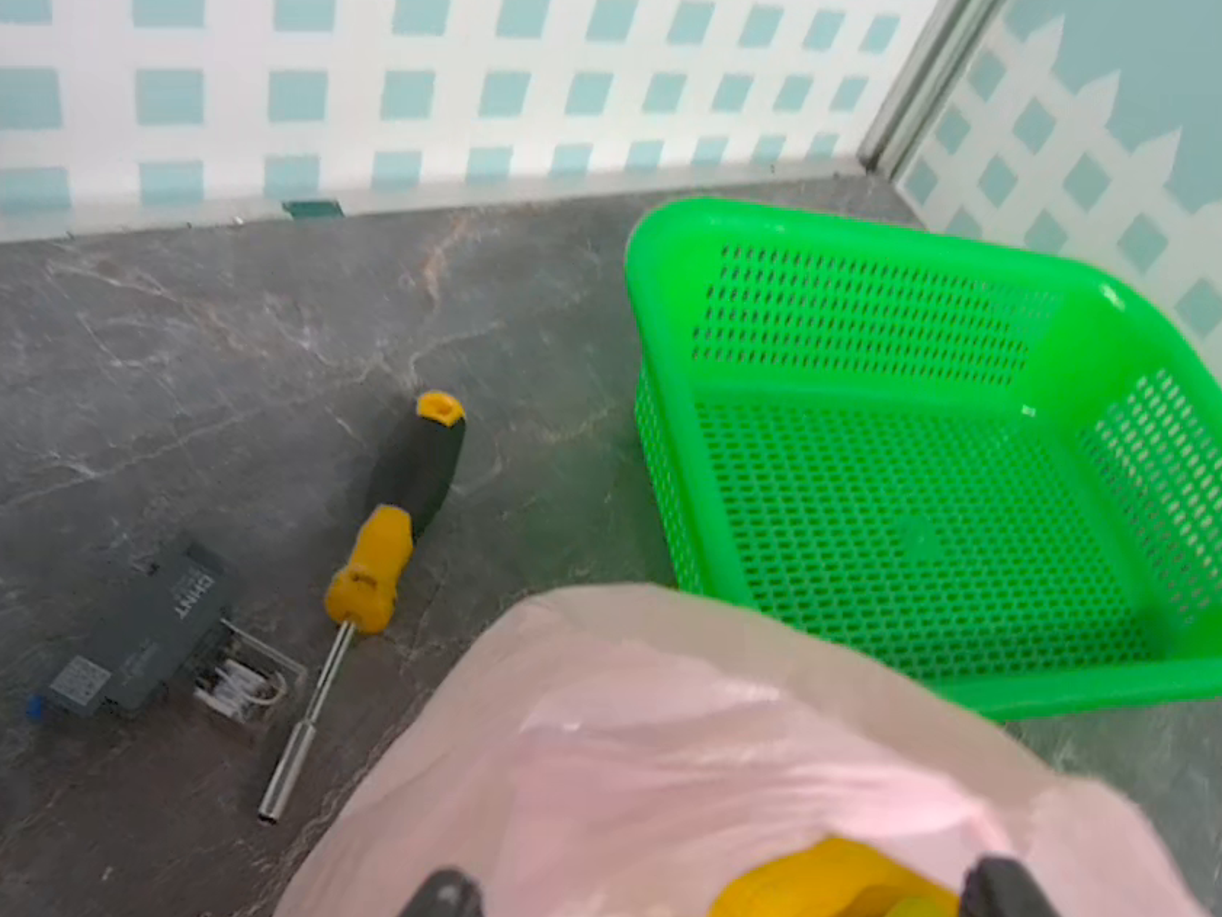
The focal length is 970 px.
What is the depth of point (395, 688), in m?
0.384
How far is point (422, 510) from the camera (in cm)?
41.5
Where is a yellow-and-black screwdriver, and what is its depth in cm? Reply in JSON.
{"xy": [417, 464], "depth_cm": 42.0}
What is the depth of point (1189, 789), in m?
0.519
